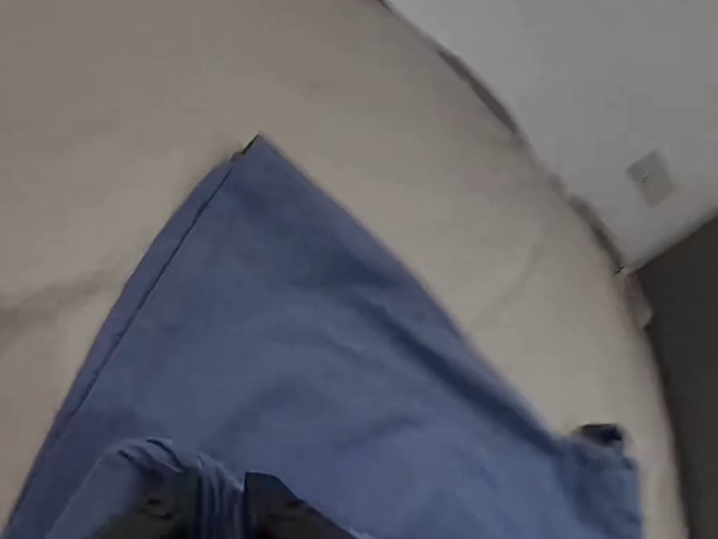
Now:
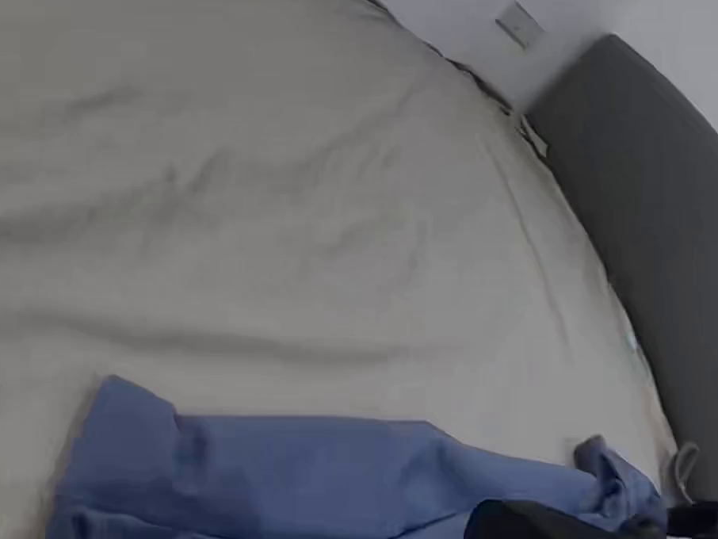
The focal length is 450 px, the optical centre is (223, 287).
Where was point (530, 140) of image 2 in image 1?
[636, 306]
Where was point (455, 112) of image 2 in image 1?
[571, 281]
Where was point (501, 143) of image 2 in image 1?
[609, 320]
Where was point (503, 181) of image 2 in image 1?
[604, 383]
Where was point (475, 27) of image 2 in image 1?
[606, 171]
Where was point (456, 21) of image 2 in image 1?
[588, 158]
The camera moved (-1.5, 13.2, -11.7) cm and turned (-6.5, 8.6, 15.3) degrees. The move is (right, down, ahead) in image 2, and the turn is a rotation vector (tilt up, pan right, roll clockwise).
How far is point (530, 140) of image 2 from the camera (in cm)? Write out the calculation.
Same point in image 1: (636, 306)
Lens distortion: too large to triangulate
Estimated depth ≈ 118.5 cm
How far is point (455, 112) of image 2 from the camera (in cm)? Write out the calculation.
Same point in image 1: (571, 281)
Lens distortion: too large to triangulate
Estimated depth ≈ 79.8 cm
